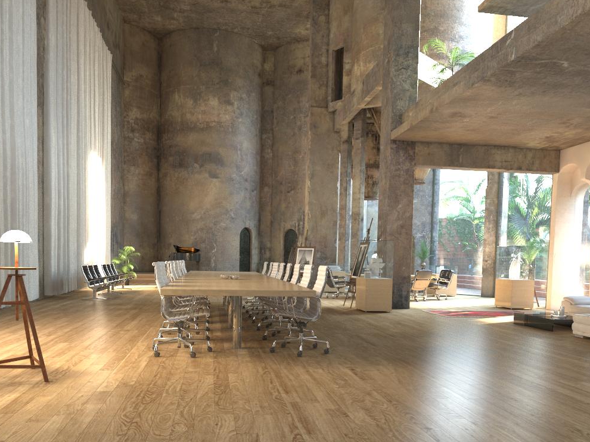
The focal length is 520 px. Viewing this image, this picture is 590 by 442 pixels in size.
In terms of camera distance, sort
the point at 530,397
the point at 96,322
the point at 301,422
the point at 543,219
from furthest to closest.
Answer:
the point at 543,219, the point at 96,322, the point at 530,397, the point at 301,422

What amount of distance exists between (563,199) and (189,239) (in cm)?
1655

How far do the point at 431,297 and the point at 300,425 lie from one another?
540 inches

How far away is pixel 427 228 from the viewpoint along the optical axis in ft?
62.5

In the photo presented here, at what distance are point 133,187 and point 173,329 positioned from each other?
19.3 meters

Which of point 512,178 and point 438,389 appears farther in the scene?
point 512,178

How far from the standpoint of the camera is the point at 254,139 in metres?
26.4

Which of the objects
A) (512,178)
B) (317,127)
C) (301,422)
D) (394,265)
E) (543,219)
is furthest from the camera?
(512,178)

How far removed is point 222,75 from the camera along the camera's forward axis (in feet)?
83.3

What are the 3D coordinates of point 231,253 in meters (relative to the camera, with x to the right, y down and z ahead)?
(-3.03, 1.55, 25.00)

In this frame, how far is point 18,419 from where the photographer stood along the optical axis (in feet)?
10.8

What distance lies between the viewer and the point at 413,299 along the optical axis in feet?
50.1

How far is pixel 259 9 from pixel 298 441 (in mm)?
22884

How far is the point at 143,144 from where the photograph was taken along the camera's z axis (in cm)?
2535

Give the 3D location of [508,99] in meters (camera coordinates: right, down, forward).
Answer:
(3.59, -2.02, 9.16)

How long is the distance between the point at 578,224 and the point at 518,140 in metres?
23.5

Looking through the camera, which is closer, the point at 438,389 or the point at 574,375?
the point at 438,389

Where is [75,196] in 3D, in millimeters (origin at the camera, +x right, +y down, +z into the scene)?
(-6234, -669, 15178)

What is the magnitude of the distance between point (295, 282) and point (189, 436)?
479cm

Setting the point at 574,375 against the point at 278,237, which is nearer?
the point at 574,375

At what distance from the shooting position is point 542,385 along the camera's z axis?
4.54 meters

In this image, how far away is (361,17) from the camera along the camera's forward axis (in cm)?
1687

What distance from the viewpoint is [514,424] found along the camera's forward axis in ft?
11.1
